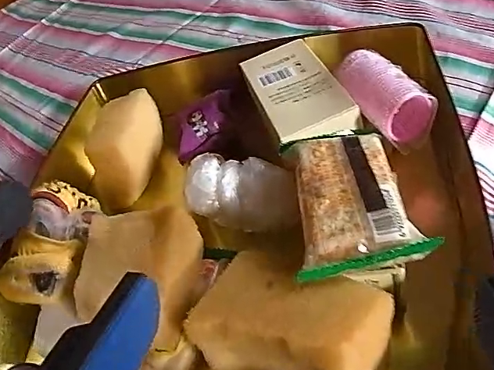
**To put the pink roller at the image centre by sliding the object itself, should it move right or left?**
left

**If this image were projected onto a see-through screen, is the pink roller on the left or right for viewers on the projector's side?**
right

